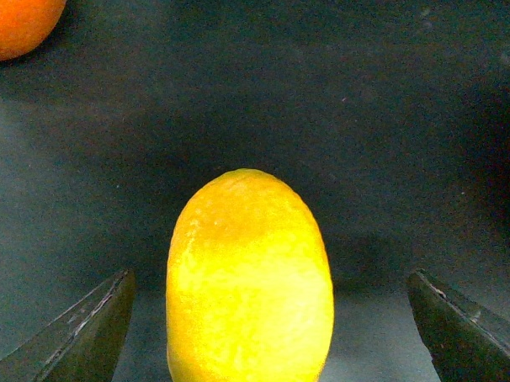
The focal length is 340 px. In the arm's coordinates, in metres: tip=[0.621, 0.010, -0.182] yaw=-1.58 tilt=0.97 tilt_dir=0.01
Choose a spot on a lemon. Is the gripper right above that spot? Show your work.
Lemon: at (249, 290)
Where the gripper would land: (266, 281)
Gap right in the picture ~ -0.006 m
Gap up in the picture ~ -0.006 m
Picture right, in the arm's axes = (cos(yaw), sin(yaw)) = (cos(-1.58), sin(-1.58)) = (-0.009, -1.000)
Picture up, in the arm's axes = (-sin(yaw), cos(yaw)) = (1.000, -0.009)
Move = gap right * picture right + gap up * picture up = -0.006 * (-0.009, -1.000) + (-0.006) * (1.000, -0.009) = (-0.006, 0.006) m
New position = tip + move = (0.621, 0.010) + (-0.006, 0.006) = (0.615, 0.016) m
Length of the move = sqrt((-0.006)**2 + 0.006**2) = 0.008 m
Lined up (within 0.02 m)? 0.008 < 0.02, so yes
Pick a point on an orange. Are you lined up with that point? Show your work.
Orange: at (9, 25)
Where the gripper would land: (266, 281)
Gap right in the picture ~ -0.112 m
Gap up in the picture ~ 0.111 m
Picture right, in the arm's axes = (cos(yaw), sin(yaw)) = (cos(-1.58), sin(-1.58)) = (-0.009, -1.000)
Picture up, in the arm's axes = (-sin(yaw), cos(yaw)) = (1.000, -0.009)
Move = gap right * picture right + gap up * picture up = -0.112 * (-0.009, -1.000) + 0.111 * (1.000, -0.009) = (0.112, 0.111) m
New position = tip + move = (0.621, 0.010) + (0.112, 0.111) = (0.733, 0.121) m
Length of the move = sqrt(0.112**2 + 0.111**2) = 0.158 m
Lined up (within 0.02 m)? 0.158 >= 0.02, so no
